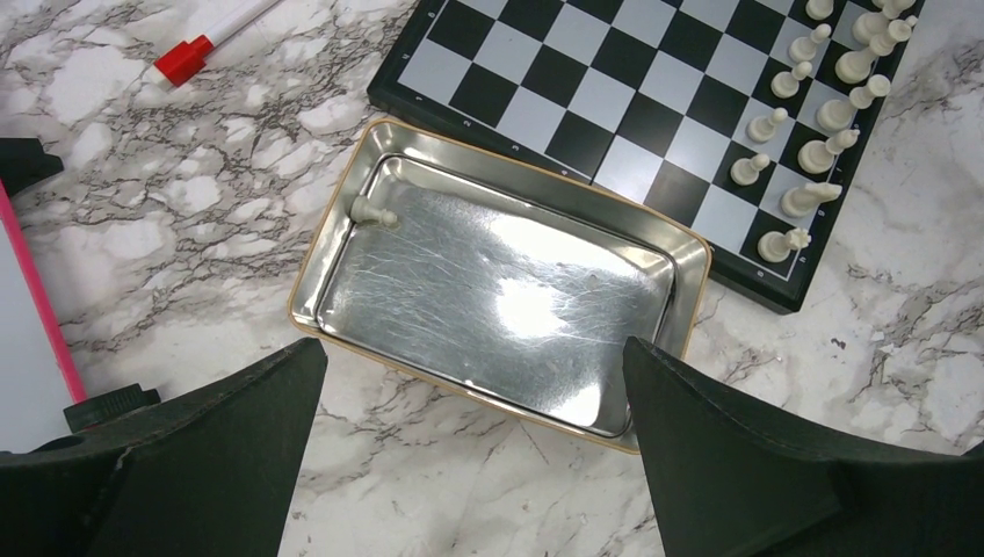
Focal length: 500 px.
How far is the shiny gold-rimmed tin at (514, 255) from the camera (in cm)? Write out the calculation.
Real size ≈ 12.8 cm
Opposite edges: (459, 393), (547, 173)
Size in pixels = √((547 - 459)² + (393 - 173)²) = 237 px
Distance = focal length · real size / size in pixels = 500 · 12.8 / 237 = 27.0 cm
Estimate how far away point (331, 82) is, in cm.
30.8
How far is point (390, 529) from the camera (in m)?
0.27
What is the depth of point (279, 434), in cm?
11.6
